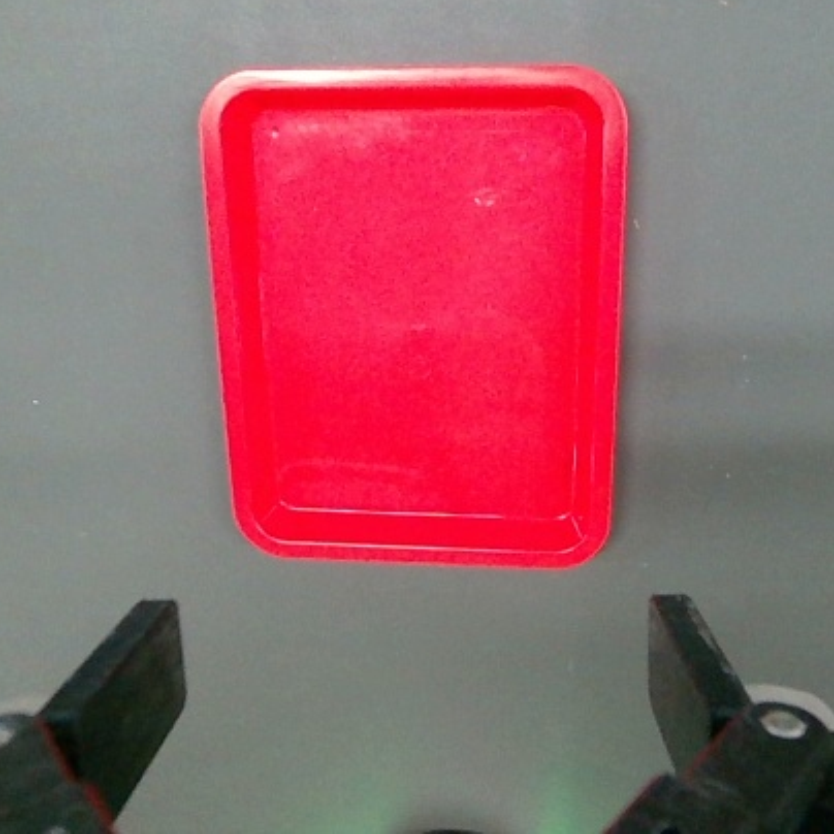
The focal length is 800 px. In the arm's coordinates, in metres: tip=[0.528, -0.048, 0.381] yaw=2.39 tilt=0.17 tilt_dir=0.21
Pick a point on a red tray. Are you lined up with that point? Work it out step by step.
Red tray: at (415, 314)
Spot straight below the gripper: (508, 309)
Error right in the picture: about -0.064 m
Error up in the picture: about -0.004 m
Picture right, in the arm's axes = (cos(yaw), sin(yaw)) = (cos(2.39), sin(2.39)) = (-0.731, 0.683)
Picture up, in the arm's axes = (-sin(yaw), cos(yaw)) = (-0.683, -0.731)
Move = error right * picture right + error up * picture up = -0.064 * (-0.731, 0.683) + (-0.004) * (-0.683, -0.731) = (0.050, -0.041) m
Target = tip + move = (0.528, -0.048) + (0.050, -0.041) = (0.578, -0.089) m
Distance to move = sqrt(0.050^2 + (-0.041)^2) = 0.065 m
Lined up (within 0.02 m)? 0.065 >= 0.02, so no
